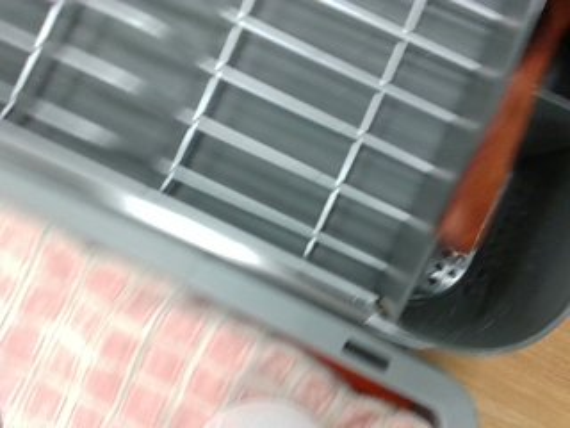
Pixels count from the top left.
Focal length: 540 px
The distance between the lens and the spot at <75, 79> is thirty-one centimetres.
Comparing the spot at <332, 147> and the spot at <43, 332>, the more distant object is the spot at <332, 147>.
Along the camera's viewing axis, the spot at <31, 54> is thirty-one centimetres out.
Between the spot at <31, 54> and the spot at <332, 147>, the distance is eighteen centimetres.
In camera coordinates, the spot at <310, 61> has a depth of thirty-one centimetres.
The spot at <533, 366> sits thirty-five centimetres from the camera.
